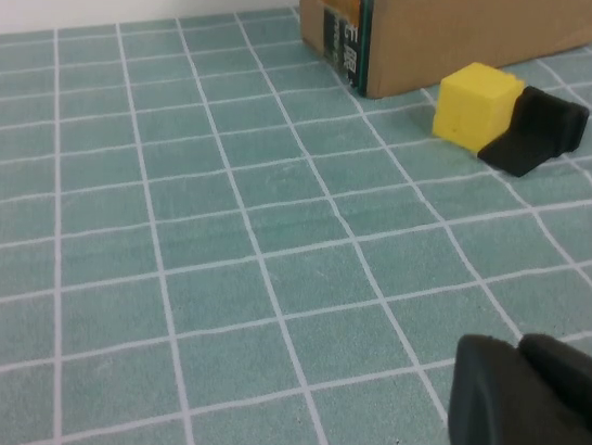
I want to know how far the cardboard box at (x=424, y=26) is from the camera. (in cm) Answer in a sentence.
The z-distance from the camera to the cardboard box at (x=424, y=26) is 43.6 centimeters.
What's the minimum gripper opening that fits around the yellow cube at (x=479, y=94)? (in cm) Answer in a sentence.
To grasp the yellow cube at (x=479, y=94), the gripper must open about 4.4 centimeters.
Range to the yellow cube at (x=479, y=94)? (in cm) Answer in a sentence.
The yellow cube at (x=479, y=94) appears at a camera distance of 38.2 centimeters.
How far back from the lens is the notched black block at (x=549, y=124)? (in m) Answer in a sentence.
The notched black block at (x=549, y=124) is at a depth of 0.382 meters.
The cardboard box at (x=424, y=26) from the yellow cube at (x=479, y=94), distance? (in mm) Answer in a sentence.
The distance of the cardboard box at (x=424, y=26) from the yellow cube at (x=479, y=94) is about 81 millimeters.
